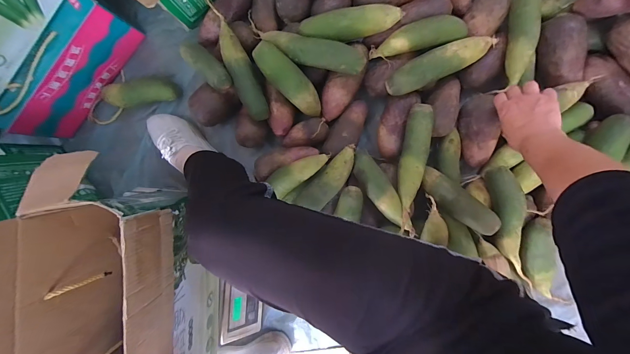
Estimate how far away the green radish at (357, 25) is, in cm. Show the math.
Edge pixels: (298, 33), (403, 13)
Actual size: about 21.6 cm
Apparent size = sqrt((403 - 298)^2 + (33 - 13)^2) = 107 px
Focal length: about 270 px
Distance from the camera = focal length * actual size / apparent size = 270 * 21.6 / 107 = 54.5 cm
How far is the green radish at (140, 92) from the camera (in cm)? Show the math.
Edge pixels: (101, 98), (176, 85)
Actual size: about 18.2 cm
Apparent size = sqrt((176 - 101)^2 + (98 - 85)^2) = 76 px
Distance from the camera = focal length * actual size / apparent size = 270 * 18.2 / 76 = 64.7 cm
